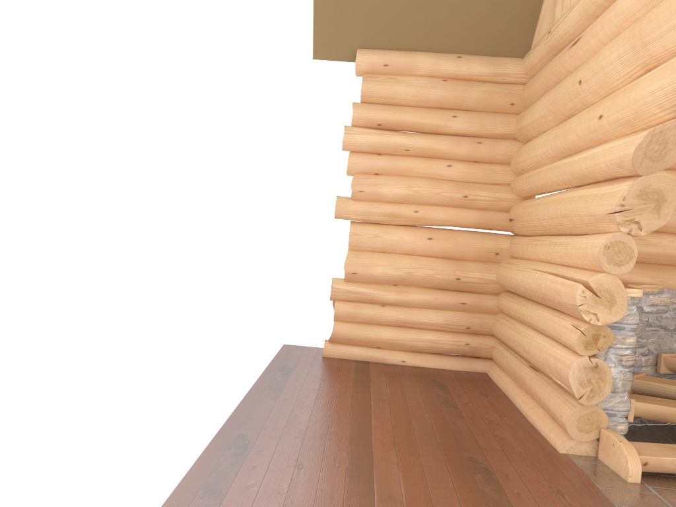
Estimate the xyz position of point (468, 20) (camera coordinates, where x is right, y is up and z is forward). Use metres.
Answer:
(1.74, 3.11, 7.82)

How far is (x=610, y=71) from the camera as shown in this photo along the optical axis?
4.95 m

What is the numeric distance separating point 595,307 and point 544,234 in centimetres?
199

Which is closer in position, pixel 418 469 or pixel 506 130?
pixel 418 469

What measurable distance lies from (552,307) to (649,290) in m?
1.08

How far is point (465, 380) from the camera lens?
7.66 metres

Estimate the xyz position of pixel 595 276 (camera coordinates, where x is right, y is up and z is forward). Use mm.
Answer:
(2228, -203, 5072)

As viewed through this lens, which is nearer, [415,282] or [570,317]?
[570,317]

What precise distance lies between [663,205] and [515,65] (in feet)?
13.1

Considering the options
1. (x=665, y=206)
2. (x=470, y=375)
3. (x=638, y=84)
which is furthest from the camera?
(x=470, y=375)

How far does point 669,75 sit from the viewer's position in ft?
12.7

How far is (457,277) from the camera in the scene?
8.13 meters

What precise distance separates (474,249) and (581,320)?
9.62 ft

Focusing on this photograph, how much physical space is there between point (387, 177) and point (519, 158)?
1.78m

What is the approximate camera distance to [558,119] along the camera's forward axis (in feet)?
21.3

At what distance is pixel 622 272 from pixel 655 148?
1181 mm

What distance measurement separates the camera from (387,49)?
8.17 m

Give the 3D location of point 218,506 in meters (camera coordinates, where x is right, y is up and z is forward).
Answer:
(-0.75, -1.59, 3.67)

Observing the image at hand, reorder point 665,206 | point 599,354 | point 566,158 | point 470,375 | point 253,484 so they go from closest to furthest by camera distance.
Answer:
point 253,484, point 665,206, point 599,354, point 566,158, point 470,375

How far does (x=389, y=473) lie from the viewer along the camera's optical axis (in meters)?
4.41

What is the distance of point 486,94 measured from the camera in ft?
26.3

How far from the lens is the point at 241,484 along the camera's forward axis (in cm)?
402
